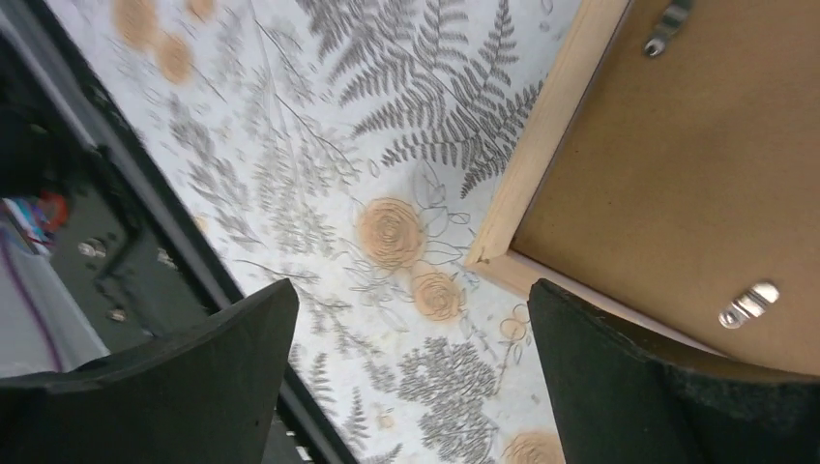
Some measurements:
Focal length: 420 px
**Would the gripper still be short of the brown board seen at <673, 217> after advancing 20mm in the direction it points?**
yes

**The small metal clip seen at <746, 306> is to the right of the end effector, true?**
yes

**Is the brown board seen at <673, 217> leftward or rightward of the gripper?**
right

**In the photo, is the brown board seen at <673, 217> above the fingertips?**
yes

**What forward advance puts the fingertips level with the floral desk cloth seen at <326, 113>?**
about 11.3cm

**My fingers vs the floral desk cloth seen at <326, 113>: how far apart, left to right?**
4.6cm left

